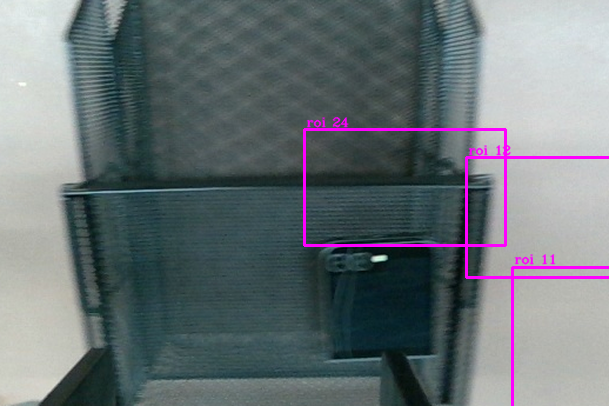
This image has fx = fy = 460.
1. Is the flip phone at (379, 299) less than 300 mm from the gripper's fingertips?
yes
